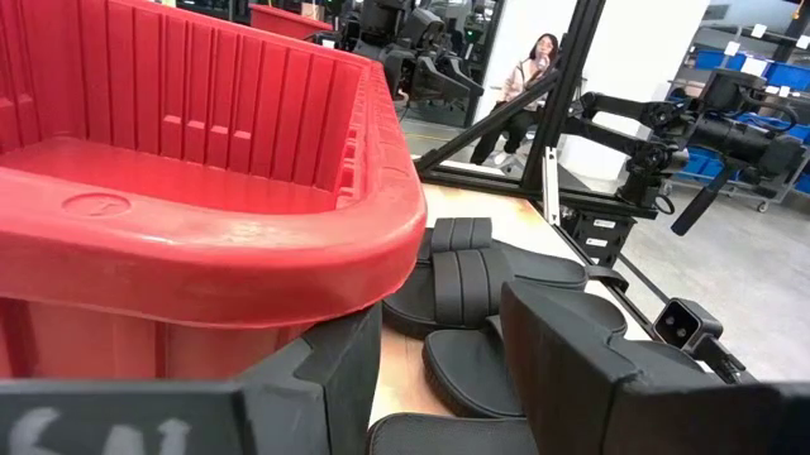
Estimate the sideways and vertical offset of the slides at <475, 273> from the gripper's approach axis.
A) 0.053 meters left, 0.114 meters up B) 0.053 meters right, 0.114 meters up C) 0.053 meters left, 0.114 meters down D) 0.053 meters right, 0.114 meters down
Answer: D
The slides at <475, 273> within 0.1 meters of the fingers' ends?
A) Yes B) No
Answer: B
